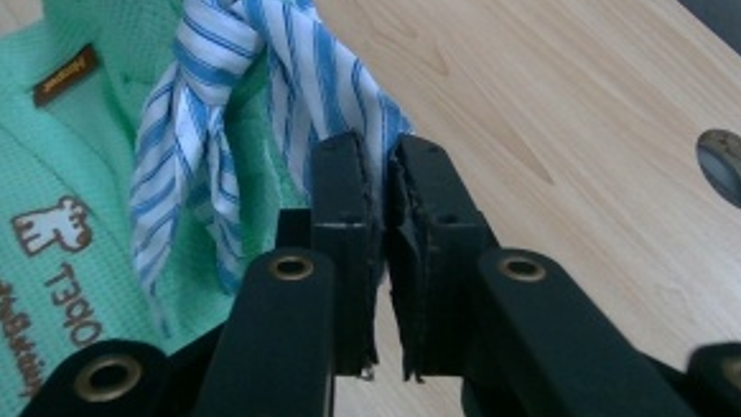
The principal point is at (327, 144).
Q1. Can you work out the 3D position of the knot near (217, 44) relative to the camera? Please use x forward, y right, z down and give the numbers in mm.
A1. (100, -20, -18)

